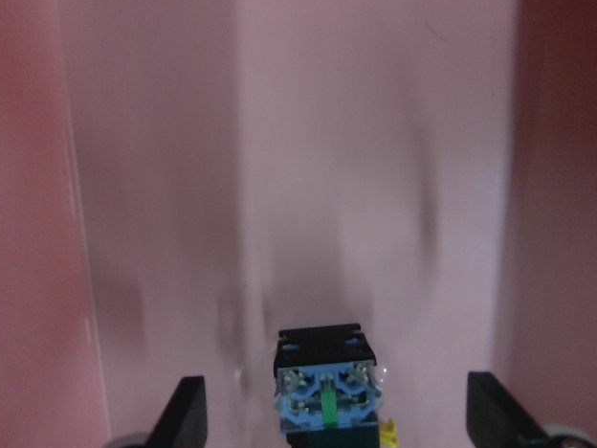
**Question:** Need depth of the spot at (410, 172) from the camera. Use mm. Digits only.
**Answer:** 162

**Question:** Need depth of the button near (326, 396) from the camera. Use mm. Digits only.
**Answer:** 148

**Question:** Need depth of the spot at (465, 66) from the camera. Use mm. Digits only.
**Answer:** 155

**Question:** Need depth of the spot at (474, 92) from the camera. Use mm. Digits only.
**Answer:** 157

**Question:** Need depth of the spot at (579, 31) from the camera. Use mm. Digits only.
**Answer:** 154

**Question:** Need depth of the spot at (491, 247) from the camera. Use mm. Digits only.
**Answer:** 169

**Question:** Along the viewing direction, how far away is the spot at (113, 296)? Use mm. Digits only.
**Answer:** 166

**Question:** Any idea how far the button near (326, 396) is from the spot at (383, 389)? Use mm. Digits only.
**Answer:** 42

